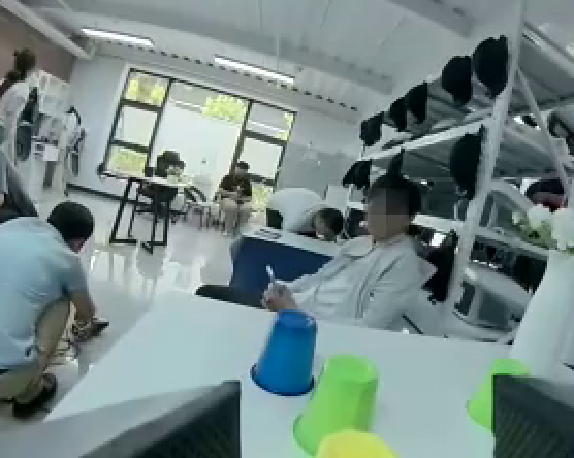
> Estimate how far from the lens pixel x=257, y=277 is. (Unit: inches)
Roughly 73.1 inches
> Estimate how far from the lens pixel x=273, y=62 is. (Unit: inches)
Roughly 169.8 inches
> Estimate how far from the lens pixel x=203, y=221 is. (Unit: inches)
Roughly 198.7 inches
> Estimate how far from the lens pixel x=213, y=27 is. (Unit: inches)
Roughly 149.6 inches
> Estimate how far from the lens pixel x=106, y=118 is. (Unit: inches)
Roughly 194.5 inches
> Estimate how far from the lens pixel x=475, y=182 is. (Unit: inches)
Roughly 38.6 inches
